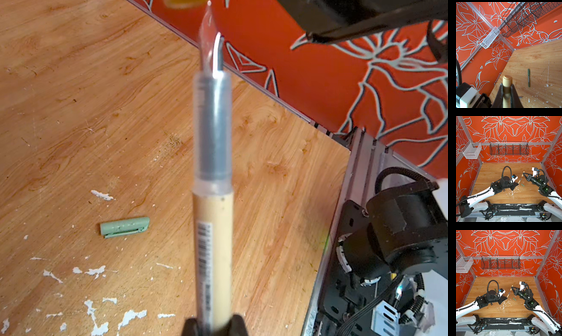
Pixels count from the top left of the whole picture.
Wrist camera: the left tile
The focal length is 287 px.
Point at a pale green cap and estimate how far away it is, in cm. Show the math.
Location: (124, 227)
Endpoints: (99, 231), (149, 223)
Span in the image = sqrt((149 - 99)^2 + (231 - 223)^2) = 51 px
Real span ≈ 5.8 cm
Distance = focal length * real span / span in the image = 287 * 5.8 / 51 = 32.6 cm
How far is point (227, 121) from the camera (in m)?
0.08
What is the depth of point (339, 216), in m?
0.47
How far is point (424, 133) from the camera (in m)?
0.58
